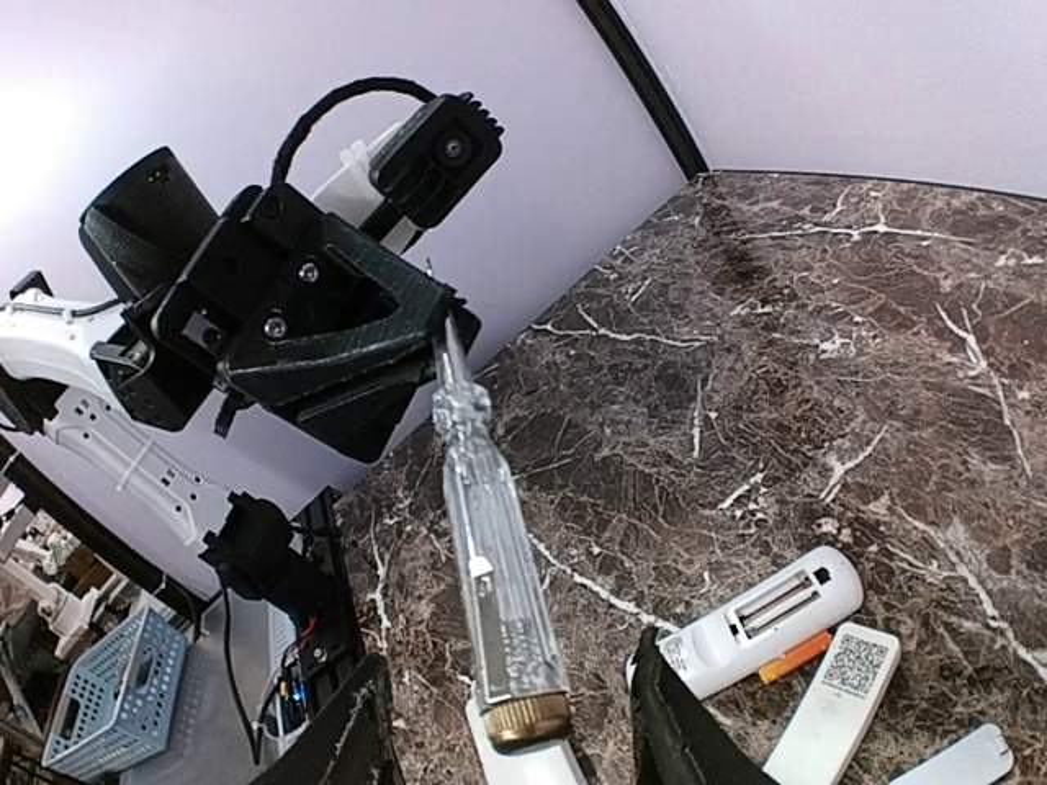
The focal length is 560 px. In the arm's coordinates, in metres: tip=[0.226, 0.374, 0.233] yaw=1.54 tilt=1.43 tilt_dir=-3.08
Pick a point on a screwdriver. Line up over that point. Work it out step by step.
Screwdriver: at (517, 663)
Spot straight below the gripper: (509, 677)
Gap right in the image ≈ 0.009 m
Gap up in the image ≈ -0.005 m (as if seen from straight overhead; perspective puts the point's pixel above the landing spot)
Image right, in the arm's axes = (cos(yaw), sin(yaw)) = (cos(1.54), sin(1.54)) = (0.031, 1.000)
Image up, in the arm's axes = (-sin(yaw), cos(yaw)) = (-1.000, 0.031)
Move = gap right · image right + gap up · image up = 0.009 · (0.031, 1.000) + (-0.005) · (-1.000, 0.031) = (0.005, 0.009) m
Target = tip + move = (0.226, 0.374) + (0.005, 0.009) = (0.231, 0.383) m
Length of the move = √(0.005² + 0.009²) = 0.010 m
Lined up before the move (within 0.02 m)? 0.010 < 0.02, so yes
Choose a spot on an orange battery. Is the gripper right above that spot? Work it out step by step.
Orange battery: at (815, 646)
Spot straight below the gripper: (509, 677)
Gap right in the image ≈ 0.052 m
Gap up in the image ≈ 0.077 m
Image right, in the arm's axes = (cos(yaw), sin(yaw)) = (cos(1.54), sin(1.54)) = (0.031, 1.000)
Image up, in the arm's axes = (-sin(yaw), cos(yaw)) = (-1.000, 0.031)
Move = gap right · image right + gap up · image up = 0.052 · (0.031, 1.000) + 0.077 · (-1.000, 0.031) = (-0.075, 0.054) m
Target = tip + move = (0.226, 0.374) + (-0.075, 0.054) = (0.151, 0.428) m
Length of the move = √((-0.075)² + 0.054²) = 0.092 m
Lined up (within 0.02 m)? 0.092 ≥ 0.02, so no
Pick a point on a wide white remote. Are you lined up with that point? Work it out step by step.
Wide white remote: at (815, 748)
Spot straight below the gripper: (509, 677)
Gap right in the image ≈ 0.036 m
Gap up in the image ≈ 0.020 m (as if seen from straight overhead; perspective puts the point's pixel below the landing spot)
Image right, in the arm's axes = (cos(yaw), sin(yaw)) = (cos(1.54), sin(1.54)) = (0.031, 1.000)
Image up, in the arm's axes = (-sin(yaw), cos(yaw)) = (-1.000, 0.031)
Move = gap right · image right + gap up · image up = 0.036 · (0.031, 1.000) + 0.020 · (-1.000, 0.031) = (-0.019, 0.037) m
Target = tip + move = (0.226, 0.374) + (-0.019, 0.037) = (0.207, 0.411) m
Length of the move = √((-0.019)² + 0.037²) = 0.042 m
Lined up (within 0.02 m)? 0.042 ≥ 0.02, so no
